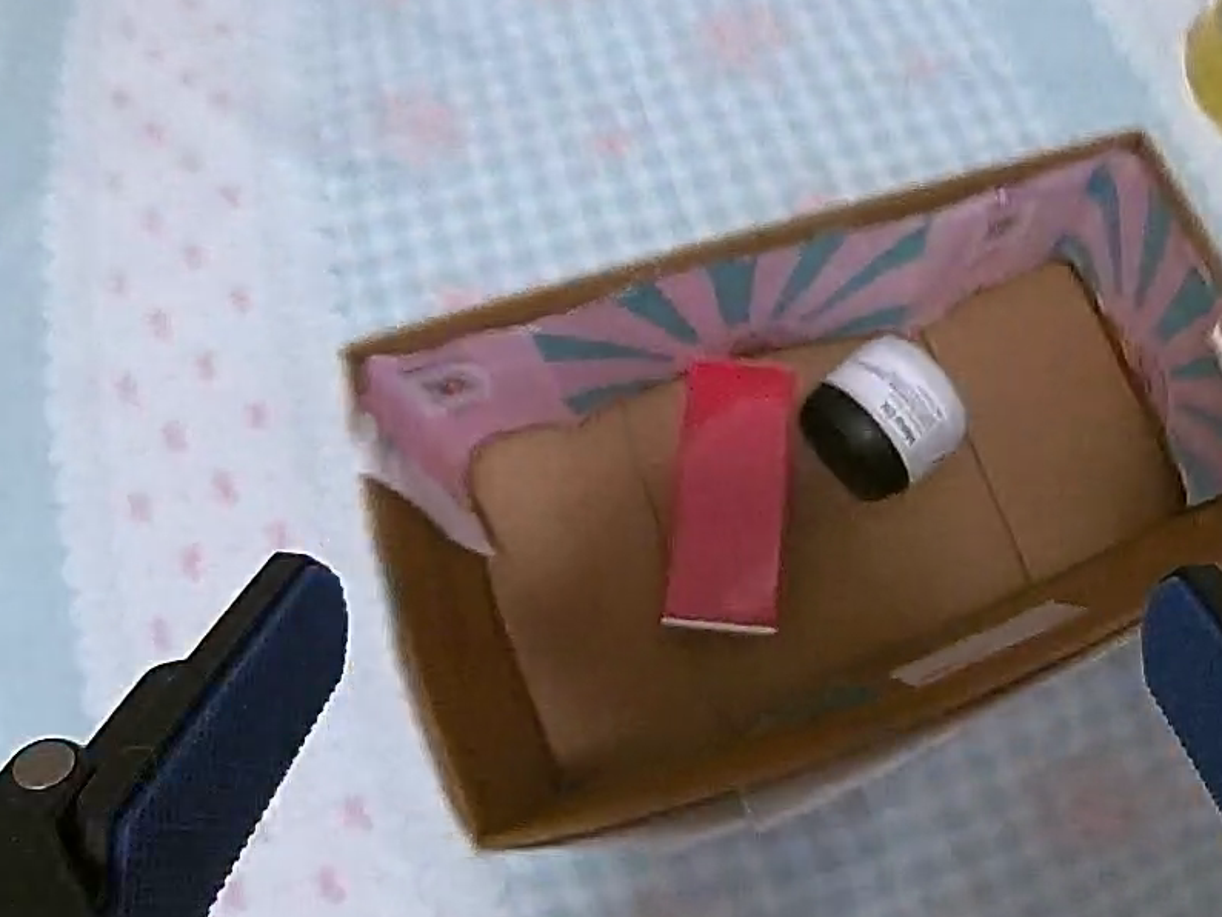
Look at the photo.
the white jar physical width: 0.05 m.
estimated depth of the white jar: 0.33 m.
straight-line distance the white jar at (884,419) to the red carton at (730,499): 0.06 m.
